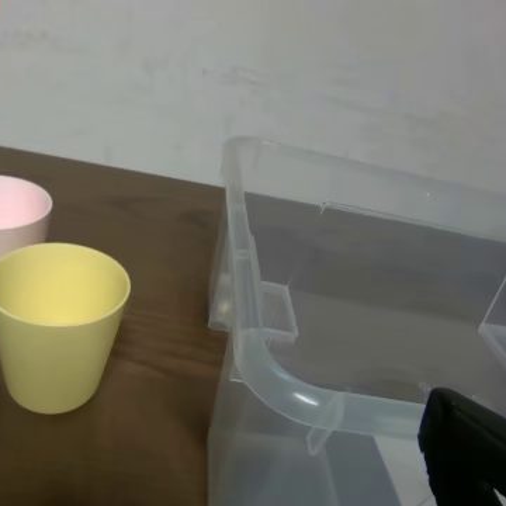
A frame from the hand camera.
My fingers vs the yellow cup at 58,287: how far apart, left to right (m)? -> Roughly 0.087 m to the left for the yellow cup at 58,287.
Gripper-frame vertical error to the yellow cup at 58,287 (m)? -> For the arm to point straight at the yellow cup at 58,287, its up/down shift in the end effector's frame is 0.076 m down.
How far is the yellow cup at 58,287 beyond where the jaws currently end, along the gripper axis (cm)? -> 18.3 cm.
